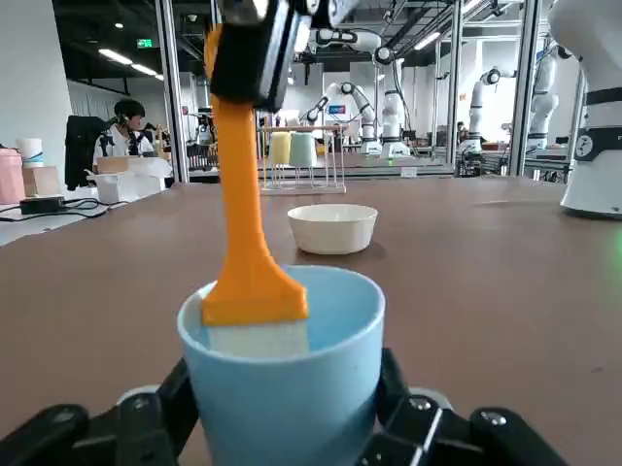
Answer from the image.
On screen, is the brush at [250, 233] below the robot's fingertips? No.
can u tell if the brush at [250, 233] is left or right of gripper Left.
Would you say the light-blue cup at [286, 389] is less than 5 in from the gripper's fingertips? Yes.
